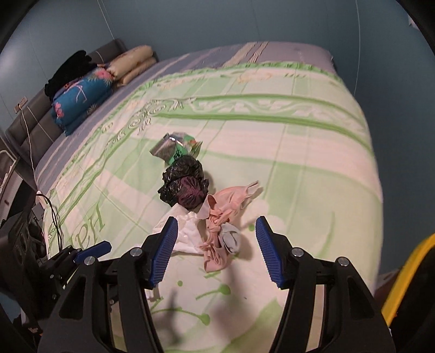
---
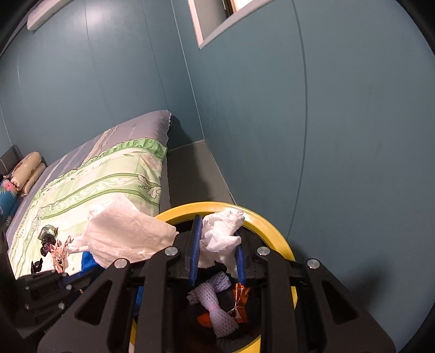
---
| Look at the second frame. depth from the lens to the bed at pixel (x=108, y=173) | 48.8 centimeters |
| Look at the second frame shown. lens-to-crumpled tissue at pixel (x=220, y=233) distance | 10.0 centimeters |
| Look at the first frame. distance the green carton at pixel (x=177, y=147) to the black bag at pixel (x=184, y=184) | 10.1 centimeters |
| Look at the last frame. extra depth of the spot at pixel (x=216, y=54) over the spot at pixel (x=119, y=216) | 35.4 centimeters |
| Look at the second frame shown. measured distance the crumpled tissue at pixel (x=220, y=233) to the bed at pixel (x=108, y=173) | 54.0 centimeters |
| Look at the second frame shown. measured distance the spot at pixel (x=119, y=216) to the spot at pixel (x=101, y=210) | 1.6 centimeters |
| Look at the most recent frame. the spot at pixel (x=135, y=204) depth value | 39.7 centimeters |
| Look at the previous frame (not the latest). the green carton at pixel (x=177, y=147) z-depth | 28.8 centimeters |
